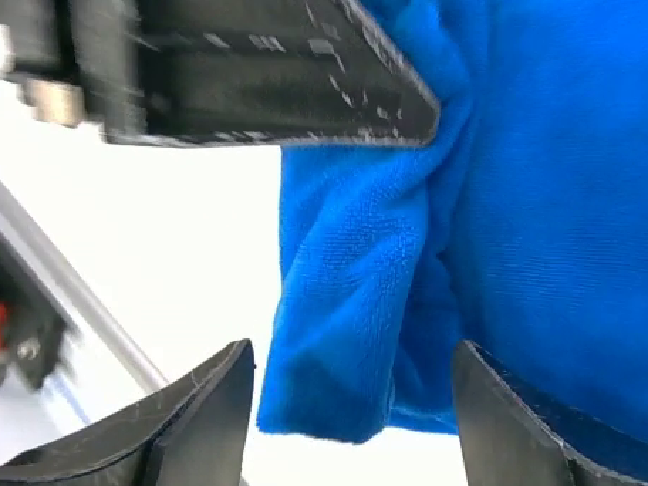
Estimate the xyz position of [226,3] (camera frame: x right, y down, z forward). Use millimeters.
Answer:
(-22, -55, 134)

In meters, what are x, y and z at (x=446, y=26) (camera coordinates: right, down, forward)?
(0.037, -0.064, 0.169)

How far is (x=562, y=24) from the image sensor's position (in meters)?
0.155

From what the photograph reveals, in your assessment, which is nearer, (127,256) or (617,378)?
(617,378)

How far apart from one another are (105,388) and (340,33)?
299 millimetres

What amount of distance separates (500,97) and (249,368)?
4.17 inches

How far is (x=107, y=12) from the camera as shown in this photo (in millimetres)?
121

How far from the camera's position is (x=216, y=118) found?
14.3 cm

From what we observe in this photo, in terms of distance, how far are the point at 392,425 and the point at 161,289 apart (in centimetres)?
17.0

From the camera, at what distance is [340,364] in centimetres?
15.2

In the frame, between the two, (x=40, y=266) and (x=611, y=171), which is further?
(x=40, y=266)

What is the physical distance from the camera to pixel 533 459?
0.077 metres

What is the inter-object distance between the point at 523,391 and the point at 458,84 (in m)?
0.096

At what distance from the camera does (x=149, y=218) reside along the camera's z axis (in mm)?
311

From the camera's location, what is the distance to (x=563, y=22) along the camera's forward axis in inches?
6.09

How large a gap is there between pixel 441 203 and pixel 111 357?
25.9 cm

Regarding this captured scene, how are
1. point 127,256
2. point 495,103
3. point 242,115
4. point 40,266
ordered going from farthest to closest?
point 40,266 → point 127,256 → point 495,103 → point 242,115

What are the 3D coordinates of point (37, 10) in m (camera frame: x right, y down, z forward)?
(-0.058, -0.047, 0.121)

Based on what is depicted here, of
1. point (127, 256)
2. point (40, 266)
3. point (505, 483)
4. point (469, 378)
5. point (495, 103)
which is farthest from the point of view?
point (40, 266)

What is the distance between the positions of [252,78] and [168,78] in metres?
0.020

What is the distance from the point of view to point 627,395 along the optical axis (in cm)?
14.7

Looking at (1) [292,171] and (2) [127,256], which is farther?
(2) [127,256]

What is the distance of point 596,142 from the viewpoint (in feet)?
0.490
